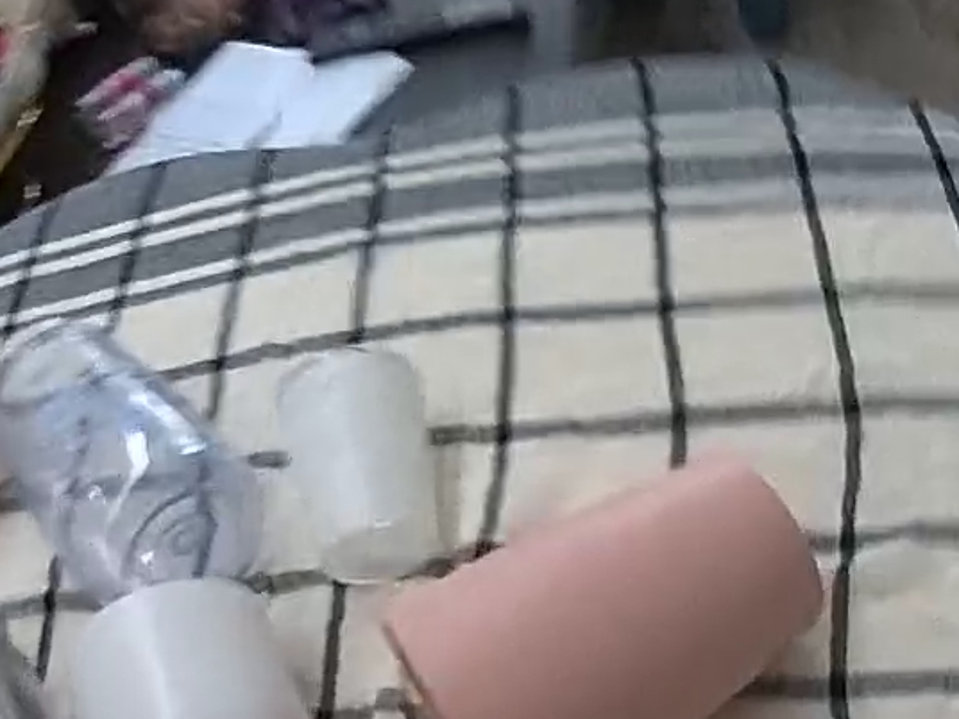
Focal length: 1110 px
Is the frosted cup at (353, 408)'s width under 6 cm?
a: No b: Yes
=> b
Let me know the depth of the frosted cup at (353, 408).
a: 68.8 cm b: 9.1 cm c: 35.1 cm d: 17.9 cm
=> c
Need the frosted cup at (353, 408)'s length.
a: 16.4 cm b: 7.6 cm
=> b
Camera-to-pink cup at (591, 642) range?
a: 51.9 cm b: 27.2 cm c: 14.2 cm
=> b
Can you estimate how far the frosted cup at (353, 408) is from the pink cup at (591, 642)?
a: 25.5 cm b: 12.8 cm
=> b
